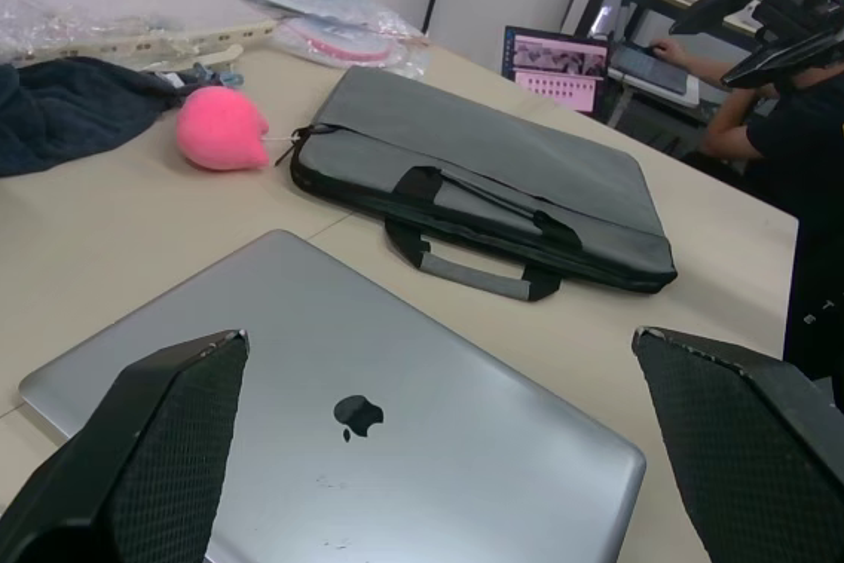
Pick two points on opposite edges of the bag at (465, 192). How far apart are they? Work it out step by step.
Real size ≈ 39.2 cm
Edge pixels: (296, 134), (672, 263)
Apparent size = √((672 - 296)² + (263 - 134)²) = 398 px
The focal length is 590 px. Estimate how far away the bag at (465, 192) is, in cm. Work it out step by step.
Distance from the camera = focal length · real size / apparent size = 590 · 39.2 / 398 = 58.1 cm
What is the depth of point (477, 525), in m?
0.32
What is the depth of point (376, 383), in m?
0.38
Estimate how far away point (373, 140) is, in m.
0.59
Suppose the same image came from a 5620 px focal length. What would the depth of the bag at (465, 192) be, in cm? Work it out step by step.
Distance from the camera = focal length · real size / apparent size = 5620 · 39.2 / 398 = 553.5 cm
